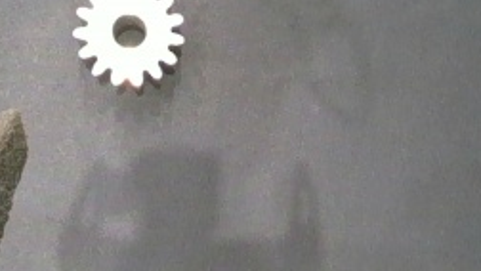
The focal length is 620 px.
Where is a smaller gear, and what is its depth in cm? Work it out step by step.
Location: (128, 35)
Edges: (85, 58), (169, 8)
Span in the image = √((169 − 85)² + (58 − 8)²) = 98 px
Physical span ≈ 4.5 cm
Depth = focal length × physical span ÷ span in the image = 620 × 4.5 ÷ 98 = 28.5 cm
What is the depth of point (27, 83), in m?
0.307
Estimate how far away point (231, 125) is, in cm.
31.9
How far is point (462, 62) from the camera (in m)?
0.331
